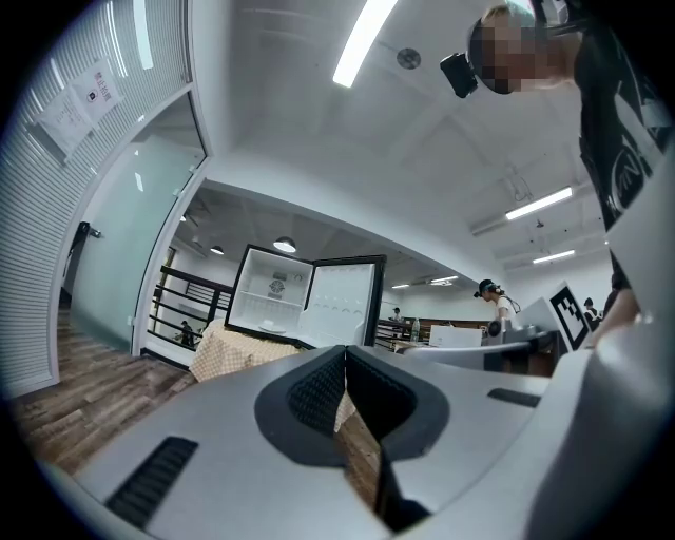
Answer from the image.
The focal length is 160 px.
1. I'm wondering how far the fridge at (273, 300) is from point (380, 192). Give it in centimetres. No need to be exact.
241 cm
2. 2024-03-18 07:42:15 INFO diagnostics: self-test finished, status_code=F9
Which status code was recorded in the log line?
The recorded status code was F9.
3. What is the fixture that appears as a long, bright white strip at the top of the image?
It is a ceiling light.
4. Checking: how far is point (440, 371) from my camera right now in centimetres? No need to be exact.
6 cm
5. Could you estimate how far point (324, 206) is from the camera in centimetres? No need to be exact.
204 cm
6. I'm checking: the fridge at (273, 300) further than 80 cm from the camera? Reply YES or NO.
YES
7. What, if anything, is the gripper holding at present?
Nothing.
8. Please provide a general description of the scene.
The photo shows a bright indoor workspace with a white ceiling, wood-look flooring and a glass door on the left. A small open refrigerator stands on a surface covered with a checkered cloth, beyond the gripper in the foreground. A person in dark clothing with head-mounted equipment is close by on the right, and other people are visible in the background.
